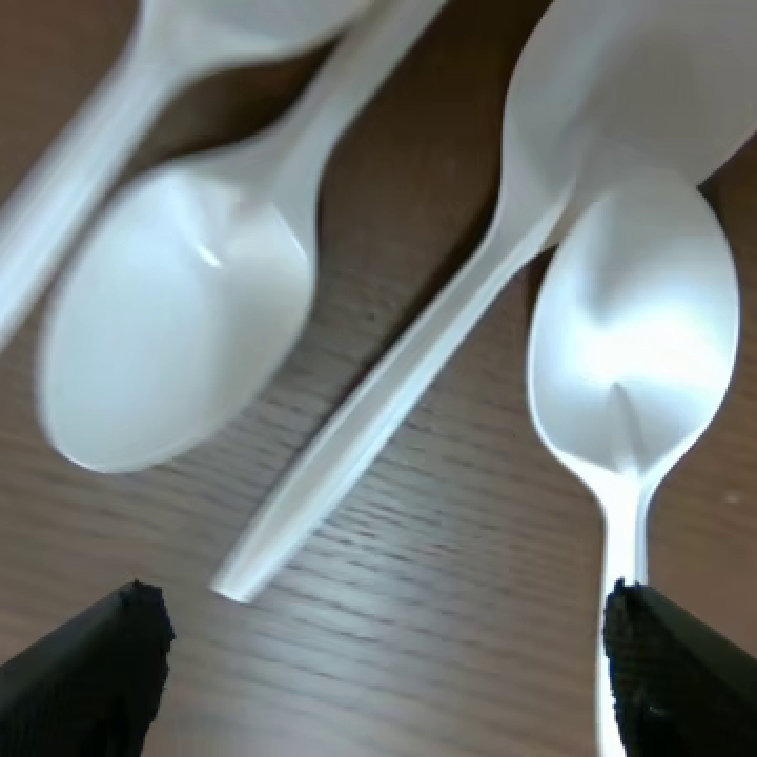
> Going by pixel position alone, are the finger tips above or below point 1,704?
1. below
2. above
2.
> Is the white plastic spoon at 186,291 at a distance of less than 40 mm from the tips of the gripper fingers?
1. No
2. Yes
1.
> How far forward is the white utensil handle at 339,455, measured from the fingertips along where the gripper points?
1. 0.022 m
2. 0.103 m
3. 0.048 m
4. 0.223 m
3.
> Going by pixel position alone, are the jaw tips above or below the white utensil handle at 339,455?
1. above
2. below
2.
